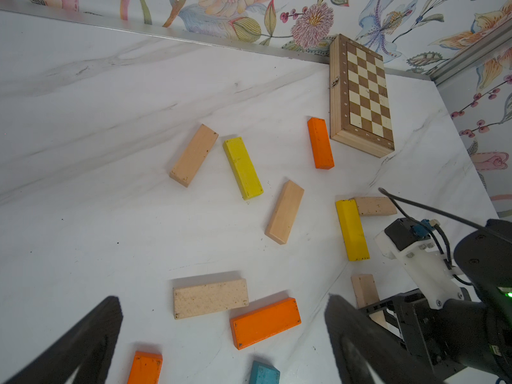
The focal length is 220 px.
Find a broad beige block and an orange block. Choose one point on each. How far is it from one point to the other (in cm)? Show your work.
Broad beige block: pixel (205, 299), depth ≈ 24.9 cm
Orange block: pixel (269, 320), depth ≈ 26.2 cm
Offset across the image ≈ 8.3 cm
Depth offset = 26.2 − 24.9 = 1.3 cm
Total distance = √(offset across the image² + depth offset²) = √(8.3² + 1.3²) = 8.4 cm
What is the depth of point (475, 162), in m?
0.575
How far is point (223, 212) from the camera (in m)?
0.302
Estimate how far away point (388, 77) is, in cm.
52.8
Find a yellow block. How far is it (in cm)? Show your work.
Position in the image: (239, 159)
Edges: (231, 138), (254, 196)
Span in the image = √((254 − 231)² + (196 − 138)²) = 62 px
Real span ≈ 8.8 cm
Distance from the camera = focal length × real span / span in the image = 220 × 8.8 / 62 = 31.2 cm
